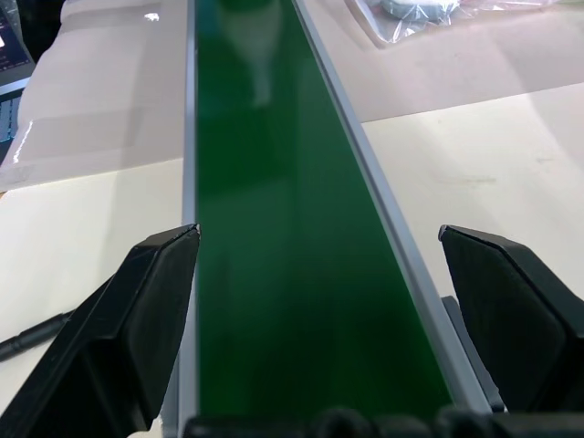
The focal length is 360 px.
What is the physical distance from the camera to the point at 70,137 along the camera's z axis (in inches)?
11.85

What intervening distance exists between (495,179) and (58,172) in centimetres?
31.8

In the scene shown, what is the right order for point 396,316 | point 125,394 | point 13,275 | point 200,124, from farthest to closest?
1. point 13,275
2. point 200,124
3. point 396,316
4. point 125,394

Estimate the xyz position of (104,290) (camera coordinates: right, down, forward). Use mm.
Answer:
(-35, 13, 67)

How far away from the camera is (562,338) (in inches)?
2.34

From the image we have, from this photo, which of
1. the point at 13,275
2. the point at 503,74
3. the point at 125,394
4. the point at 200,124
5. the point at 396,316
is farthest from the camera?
the point at 503,74

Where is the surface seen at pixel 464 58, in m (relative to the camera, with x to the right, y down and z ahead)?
(0.164, -0.153, 0.329)

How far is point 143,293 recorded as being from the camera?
66 millimetres

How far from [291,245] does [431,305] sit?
54 millimetres

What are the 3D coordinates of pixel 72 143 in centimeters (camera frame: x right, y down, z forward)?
(-18.0, -6.5, 29.6)

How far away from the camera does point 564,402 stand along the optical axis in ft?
0.200

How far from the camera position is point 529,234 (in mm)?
206

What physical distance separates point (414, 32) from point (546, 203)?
0.763ft

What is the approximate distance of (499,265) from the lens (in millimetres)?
76

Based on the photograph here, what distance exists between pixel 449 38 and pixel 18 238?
412mm

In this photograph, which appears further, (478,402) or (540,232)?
(540,232)

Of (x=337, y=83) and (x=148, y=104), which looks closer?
(x=337, y=83)

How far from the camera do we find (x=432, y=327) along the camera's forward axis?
121 mm

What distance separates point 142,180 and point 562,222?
0.277 metres

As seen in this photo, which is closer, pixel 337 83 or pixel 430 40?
pixel 337 83

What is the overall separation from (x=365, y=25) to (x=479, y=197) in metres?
0.246

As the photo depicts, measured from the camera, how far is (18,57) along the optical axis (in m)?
0.486

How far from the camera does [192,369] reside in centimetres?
10.2
